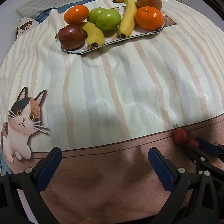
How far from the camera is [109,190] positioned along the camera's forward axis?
5.50 inches

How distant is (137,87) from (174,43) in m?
0.132

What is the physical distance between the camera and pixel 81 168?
0.148 metres

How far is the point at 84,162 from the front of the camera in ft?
0.490

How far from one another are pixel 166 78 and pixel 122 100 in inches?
3.45

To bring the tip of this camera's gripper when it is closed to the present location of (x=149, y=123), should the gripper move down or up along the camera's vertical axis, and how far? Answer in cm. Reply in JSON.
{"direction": "up", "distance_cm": 2.3}

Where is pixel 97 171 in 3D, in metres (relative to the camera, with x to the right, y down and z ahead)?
(-0.021, 0.094, 0.146)

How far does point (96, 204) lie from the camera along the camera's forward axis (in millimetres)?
135

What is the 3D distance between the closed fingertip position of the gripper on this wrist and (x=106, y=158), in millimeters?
36

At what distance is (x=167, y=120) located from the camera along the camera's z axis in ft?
0.514

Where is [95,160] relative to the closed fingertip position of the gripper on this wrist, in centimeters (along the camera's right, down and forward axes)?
(-1.5, 3.5, 2.0)

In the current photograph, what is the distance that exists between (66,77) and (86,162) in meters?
0.155

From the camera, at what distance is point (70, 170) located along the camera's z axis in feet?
0.487

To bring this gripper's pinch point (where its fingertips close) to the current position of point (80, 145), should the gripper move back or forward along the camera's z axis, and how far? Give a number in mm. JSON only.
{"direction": "forward", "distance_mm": 23}

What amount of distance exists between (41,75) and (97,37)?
0.141 m

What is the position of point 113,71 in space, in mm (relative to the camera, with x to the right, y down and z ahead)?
(4, -75, 185)

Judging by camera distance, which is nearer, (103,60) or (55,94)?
(55,94)

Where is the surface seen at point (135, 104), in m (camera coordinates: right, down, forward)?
(0.037, -0.012, 0.166)

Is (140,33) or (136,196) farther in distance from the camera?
(140,33)

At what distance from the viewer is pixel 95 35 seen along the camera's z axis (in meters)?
0.162

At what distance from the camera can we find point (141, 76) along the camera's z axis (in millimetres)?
169

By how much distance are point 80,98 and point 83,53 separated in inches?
4.11

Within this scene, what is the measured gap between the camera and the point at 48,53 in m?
0.185

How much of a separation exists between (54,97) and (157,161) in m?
0.185
